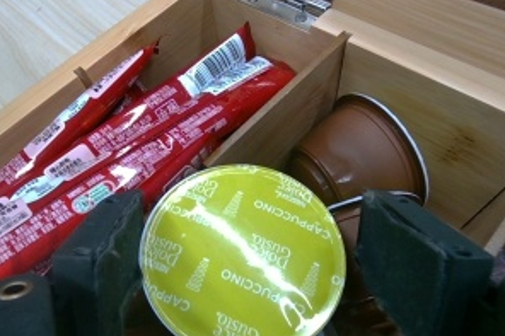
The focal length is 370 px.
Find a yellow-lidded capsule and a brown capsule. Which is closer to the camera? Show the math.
Yellow-lidded capsule: pixel (243, 260), depth ≈ 9.4 cm
Brown capsule: pixel (357, 152), depth ≈ 12.6 cm
Compare the depths: 9.4 < 12.6
Closer: yellow-lidded capsule
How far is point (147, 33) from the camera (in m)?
0.15
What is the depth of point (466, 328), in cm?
6.7
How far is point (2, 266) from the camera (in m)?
0.10
